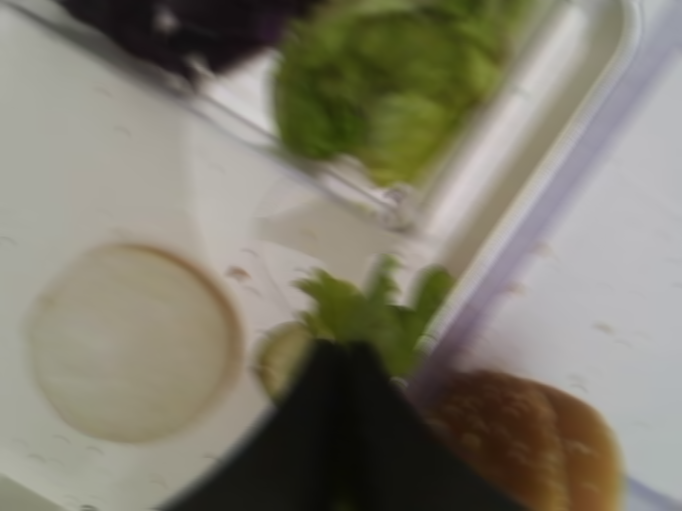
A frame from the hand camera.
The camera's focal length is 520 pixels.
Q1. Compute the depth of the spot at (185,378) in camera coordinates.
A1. 9.7 inches

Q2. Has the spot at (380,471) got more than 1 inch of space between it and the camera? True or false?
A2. True

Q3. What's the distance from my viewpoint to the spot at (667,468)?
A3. 10.5 inches

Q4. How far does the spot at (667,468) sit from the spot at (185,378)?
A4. 9.6 inches

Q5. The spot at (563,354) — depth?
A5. 10.1 inches

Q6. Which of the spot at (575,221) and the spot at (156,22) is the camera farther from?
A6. The spot at (575,221)

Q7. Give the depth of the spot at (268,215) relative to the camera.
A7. 9.7 inches

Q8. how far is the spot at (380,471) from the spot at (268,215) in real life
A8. 7.3 inches

